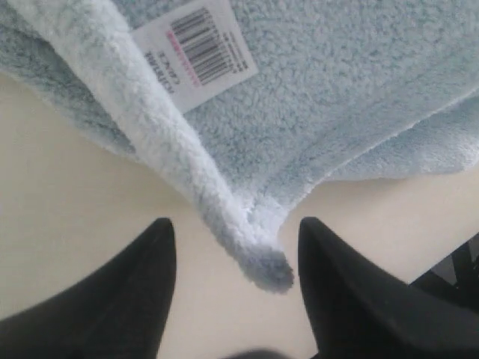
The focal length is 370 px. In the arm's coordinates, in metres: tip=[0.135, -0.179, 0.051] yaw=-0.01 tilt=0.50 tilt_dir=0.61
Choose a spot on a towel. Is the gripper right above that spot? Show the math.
Towel: pixel (250, 254)
Where the gripper would land: (243, 261)
Offset right in the picture ≈ -0.003 m
Offset up in the picture ≈ 0.005 m
Picture right, in the arm's axes = (cos(yaw), sin(yaw)) = (cos(-0.01), sin(-0.01)) = (1.000, -0.010)
Picture up, in the arm's axes = (-sin(yaw), cos(yaw)) = (0.010, 1.000)
Move = offset right × picture right + offset up × picture up = -0.003 × (1.000, -0.010) + 0.005 × (0.010, 1.000) = (-0.003, 0.005) m
New position = tip + move = (0.135, -0.179) + (-0.003, 0.005) = (0.132, -0.174) m
Length of the move = √((-0.003)² + 0.005²) = 0.006 m
Lined up (within 0.02 m)? 0.006 < 0.02, so yes
